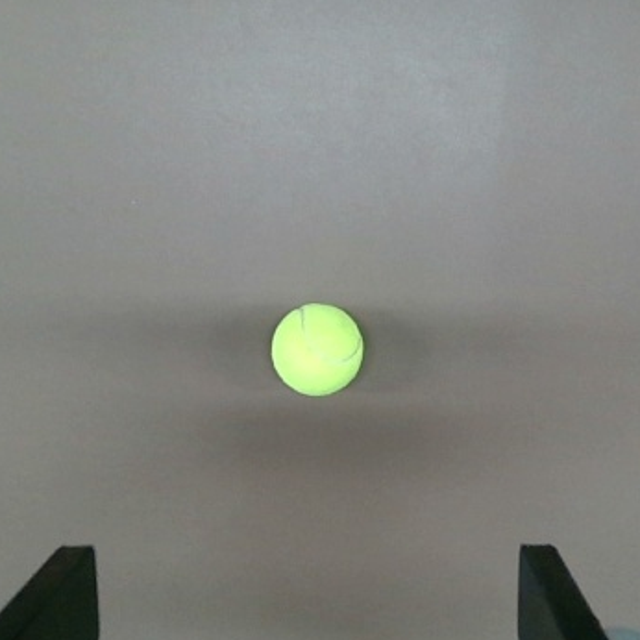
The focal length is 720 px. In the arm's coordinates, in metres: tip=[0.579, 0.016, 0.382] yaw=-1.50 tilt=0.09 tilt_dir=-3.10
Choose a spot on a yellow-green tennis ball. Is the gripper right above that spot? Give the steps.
Yellow-green tennis ball: pixel (319, 337)
Going straight down, the gripper lands at: (342, 283)
Error right in the image ≈ -0.014 m
Error up in the image ≈ -0.021 m
Image right, in the arm's axes = (cos(yaw), sin(yaw)) = (cos(-1.50), sin(-1.50)) = (0.071, -0.997)
Image up, in the arm's axes = (-sin(yaw), cos(yaw)) = (0.997, 0.071)
Move = error right × image right + error up × image up = -0.014 × (0.071, -0.997) + (-0.021) × (0.997, 0.071) = (-0.022, 0.012) m
Target = tip + move = (0.579, 0.016) + (-0.022, 0.012) = (0.557, 0.028) m
Distance to move = √((-0.022)² + 0.012²) = 0.025 m
Lined up (within 0.02 m)? 0.025 ≥ 0.02, so no
